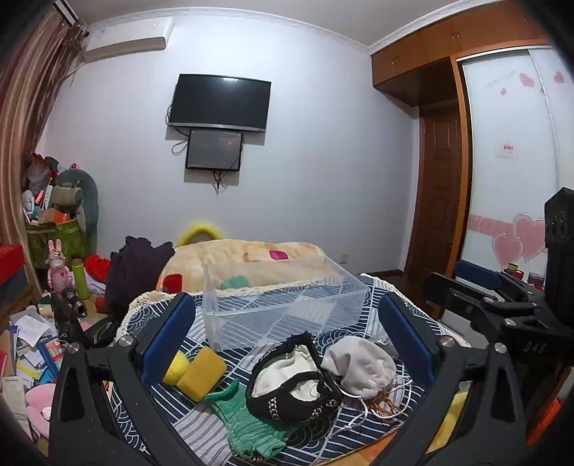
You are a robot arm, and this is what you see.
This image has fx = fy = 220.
How far does the camera sit from pixel (197, 81) in centimetres? Return JSON.
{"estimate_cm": 126.5}

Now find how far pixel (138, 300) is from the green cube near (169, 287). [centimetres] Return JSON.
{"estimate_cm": null}

Find the depth of pixel (131, 119). [centimetres] Return JSON.
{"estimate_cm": 121.0}

Where in the image do you see a wooden door, and how far from the camera (in centimetres)? Return JSON.
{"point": [440, 193], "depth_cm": 186.3}

At which pixel can you see the black-and-cream pouch, and how far away, in centimetres? Return JSON.
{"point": [290, 384], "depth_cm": 17.6}

depth from camera for the white drawstring bag
[centimetres] Return JSON.
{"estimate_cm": 20.3}

